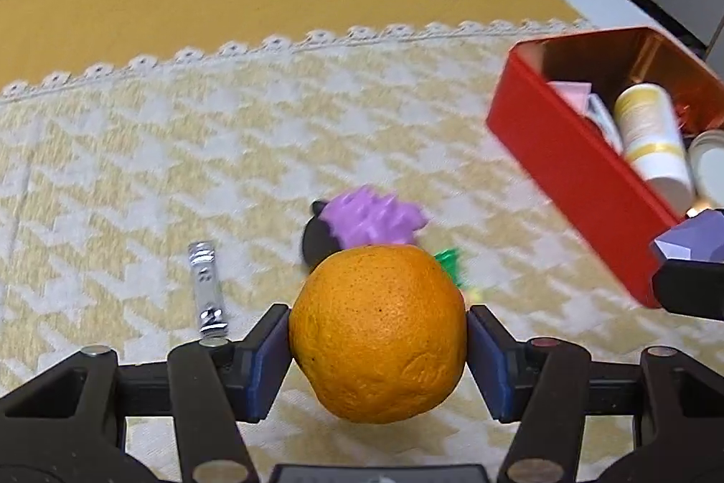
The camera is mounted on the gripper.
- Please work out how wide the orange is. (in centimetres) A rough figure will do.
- 5cm.
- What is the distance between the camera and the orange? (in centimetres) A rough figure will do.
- 13cm.
